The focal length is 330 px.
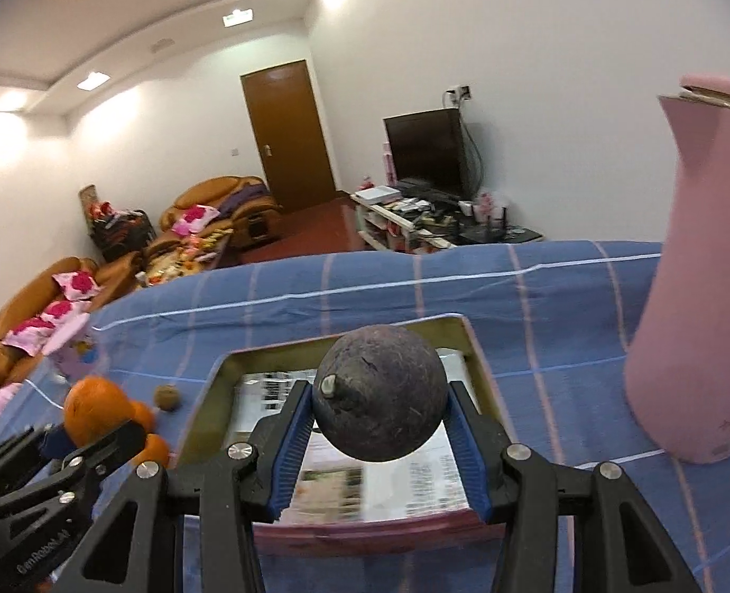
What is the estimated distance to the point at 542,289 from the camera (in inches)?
9.54

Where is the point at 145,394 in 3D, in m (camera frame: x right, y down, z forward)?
(-0.251, 0.109, 0.296)

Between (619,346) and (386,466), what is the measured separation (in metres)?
0.213

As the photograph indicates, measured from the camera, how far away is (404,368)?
95 millimetres

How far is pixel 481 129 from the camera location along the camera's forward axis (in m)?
1.311

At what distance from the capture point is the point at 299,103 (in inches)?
145.31

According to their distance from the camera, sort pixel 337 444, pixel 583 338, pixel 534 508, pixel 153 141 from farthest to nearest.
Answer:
pixel 153 141 → pixel 583 338 → pixel 337 444 → pixel 534 508

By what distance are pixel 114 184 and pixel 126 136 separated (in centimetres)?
66.9

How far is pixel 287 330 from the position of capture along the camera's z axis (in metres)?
0.307

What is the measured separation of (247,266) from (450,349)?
250mm

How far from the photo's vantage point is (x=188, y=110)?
3237mm

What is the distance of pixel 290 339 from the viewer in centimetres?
30.3

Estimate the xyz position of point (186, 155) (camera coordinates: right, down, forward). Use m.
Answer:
(-2.306, -1.823, 3.457)

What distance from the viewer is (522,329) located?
24.3 cm

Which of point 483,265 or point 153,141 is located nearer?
point 483,265

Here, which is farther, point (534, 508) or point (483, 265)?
point (483, 265)

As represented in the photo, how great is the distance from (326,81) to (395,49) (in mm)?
1941

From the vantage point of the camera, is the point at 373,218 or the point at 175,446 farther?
the point at 373,218

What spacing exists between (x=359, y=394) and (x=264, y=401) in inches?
7.58

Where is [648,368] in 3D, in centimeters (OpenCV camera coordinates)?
(18.5, 4.6, 14.8)

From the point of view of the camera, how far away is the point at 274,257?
2.947m

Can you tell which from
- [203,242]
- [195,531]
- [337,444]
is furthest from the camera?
[203,242]

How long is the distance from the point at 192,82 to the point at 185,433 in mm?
4606
